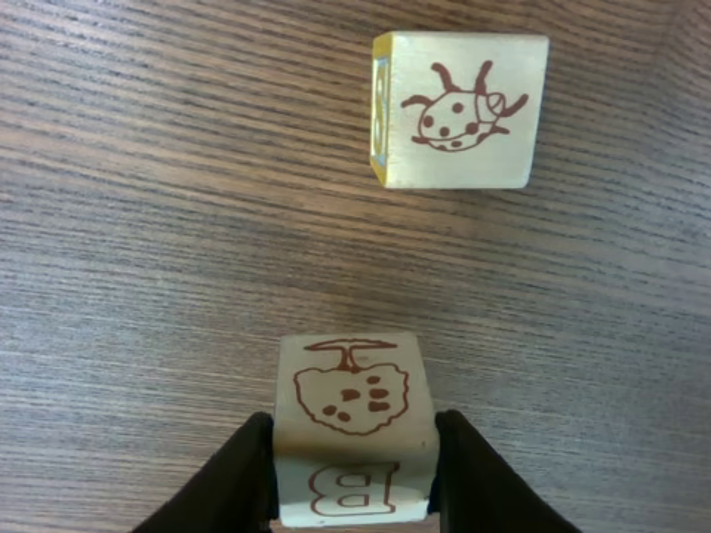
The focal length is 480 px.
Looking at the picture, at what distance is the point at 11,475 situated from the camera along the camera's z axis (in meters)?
0.153

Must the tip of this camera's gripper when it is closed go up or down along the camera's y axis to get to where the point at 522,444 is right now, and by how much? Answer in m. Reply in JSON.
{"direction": "down", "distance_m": 0.028}

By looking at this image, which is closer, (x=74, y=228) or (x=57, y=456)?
(x=74, y=228)

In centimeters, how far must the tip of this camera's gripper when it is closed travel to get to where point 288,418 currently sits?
1.5

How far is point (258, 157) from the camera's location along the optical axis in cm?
12.4

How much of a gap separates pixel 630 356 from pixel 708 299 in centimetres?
3.0

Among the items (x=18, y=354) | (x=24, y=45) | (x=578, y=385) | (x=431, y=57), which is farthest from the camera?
(x=578, y=385)

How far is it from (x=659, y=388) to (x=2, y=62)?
213mm

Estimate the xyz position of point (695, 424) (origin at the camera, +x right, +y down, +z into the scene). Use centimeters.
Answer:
(12.2, 5.7, 17.0)

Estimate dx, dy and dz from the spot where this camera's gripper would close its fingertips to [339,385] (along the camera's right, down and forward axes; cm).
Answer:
(-0.3, -1.0, 0.0)

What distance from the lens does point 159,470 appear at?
15.7 centimetres

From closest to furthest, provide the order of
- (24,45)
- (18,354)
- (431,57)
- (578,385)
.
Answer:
1. (431,57)
2. (24,45)
3. (18,354)
4. (578,385)

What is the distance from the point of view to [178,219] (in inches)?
5.02

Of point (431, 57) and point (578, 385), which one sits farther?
point (578, 385)

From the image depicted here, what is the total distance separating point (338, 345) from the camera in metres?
0.104

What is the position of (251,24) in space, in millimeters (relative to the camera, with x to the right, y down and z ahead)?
(-25, -57, 113)

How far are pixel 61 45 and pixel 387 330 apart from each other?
0.362 ft

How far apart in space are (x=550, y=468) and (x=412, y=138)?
0.138m

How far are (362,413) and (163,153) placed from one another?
0.081 metres

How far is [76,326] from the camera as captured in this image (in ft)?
0.446

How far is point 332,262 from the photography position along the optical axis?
0.445 feet

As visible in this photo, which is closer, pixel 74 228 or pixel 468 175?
pixel 468 175

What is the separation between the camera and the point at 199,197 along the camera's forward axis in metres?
0.126

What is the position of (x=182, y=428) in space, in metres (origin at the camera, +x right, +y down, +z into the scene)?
(-0.055, 0.051, 0.152)

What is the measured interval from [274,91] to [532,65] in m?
0.060

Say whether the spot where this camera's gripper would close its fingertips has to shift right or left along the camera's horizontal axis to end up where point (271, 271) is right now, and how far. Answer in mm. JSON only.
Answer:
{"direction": "left", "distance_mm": 23}

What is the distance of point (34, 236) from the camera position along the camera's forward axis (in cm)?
12.6
